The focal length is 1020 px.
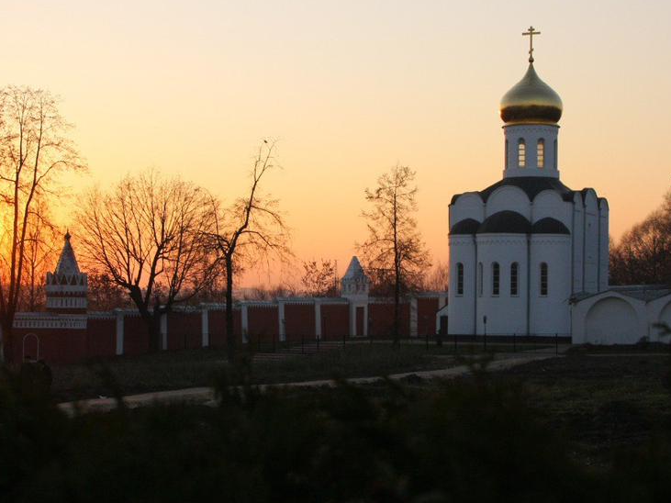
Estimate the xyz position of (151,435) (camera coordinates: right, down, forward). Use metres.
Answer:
(-0.78, 0.78, 4.30)

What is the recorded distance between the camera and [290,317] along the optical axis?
4771cm

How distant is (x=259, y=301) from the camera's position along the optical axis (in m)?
46.7

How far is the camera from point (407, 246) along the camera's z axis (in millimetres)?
38498

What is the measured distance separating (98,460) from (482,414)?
1568 mm

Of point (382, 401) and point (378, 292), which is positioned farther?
point (378, 292)

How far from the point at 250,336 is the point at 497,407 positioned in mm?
1928

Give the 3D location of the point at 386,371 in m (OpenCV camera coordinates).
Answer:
(1.29, 3.01, 25.63)

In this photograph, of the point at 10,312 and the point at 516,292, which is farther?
the point at 516,292

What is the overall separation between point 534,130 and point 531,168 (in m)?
1.65

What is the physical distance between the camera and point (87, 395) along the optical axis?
18831 millimetres

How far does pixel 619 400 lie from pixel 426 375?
7.66 m

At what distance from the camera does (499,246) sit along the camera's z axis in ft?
140

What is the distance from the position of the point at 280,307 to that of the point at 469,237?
9.55 meters

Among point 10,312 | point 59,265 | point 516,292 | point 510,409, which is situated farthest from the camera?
point 516,292

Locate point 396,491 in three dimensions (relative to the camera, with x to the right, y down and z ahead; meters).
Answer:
(0.22, 0.89, 3.79)

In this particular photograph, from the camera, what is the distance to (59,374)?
25.0 m

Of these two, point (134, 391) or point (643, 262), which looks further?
point (643, 262)

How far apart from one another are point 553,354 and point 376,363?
28.1ft

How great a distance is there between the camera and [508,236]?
42618mm

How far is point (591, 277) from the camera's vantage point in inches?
1797

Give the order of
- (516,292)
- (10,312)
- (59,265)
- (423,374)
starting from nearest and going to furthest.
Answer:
(423,374)
(10,312)
(59,265)
(516,292)

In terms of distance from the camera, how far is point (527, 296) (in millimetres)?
42409
